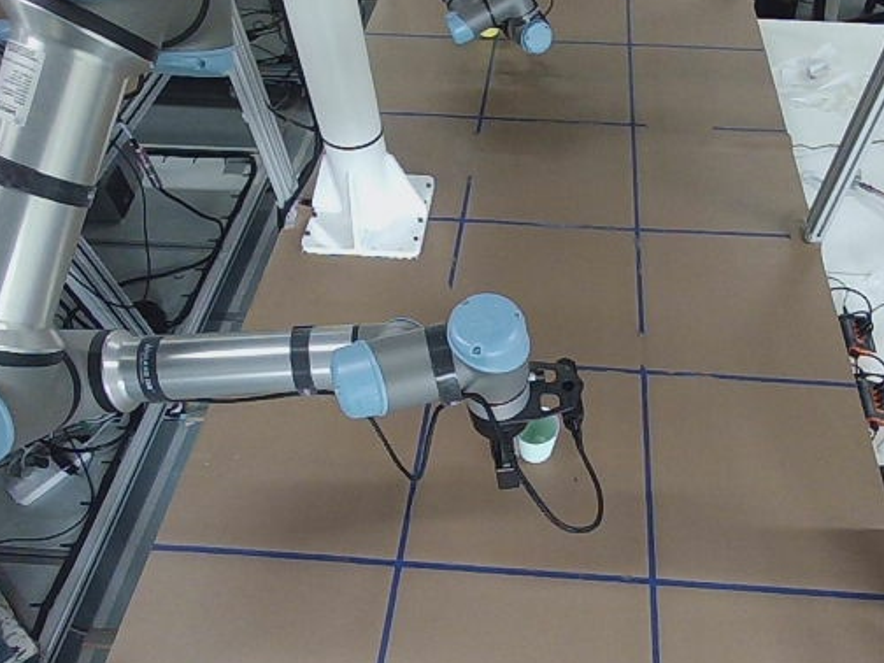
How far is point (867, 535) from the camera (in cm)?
105.6
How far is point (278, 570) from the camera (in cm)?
101.4
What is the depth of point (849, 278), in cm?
152.4
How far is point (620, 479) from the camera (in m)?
1.109
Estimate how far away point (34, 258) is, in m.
0.566
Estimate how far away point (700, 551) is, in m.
1.035
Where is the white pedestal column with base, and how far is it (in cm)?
(367, 204), 138.3 cm
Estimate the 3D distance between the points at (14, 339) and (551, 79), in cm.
158.3
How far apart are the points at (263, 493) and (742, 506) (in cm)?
80.4
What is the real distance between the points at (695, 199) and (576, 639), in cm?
104.3
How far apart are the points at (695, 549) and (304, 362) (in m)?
0.672
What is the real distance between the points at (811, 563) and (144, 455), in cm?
188.4
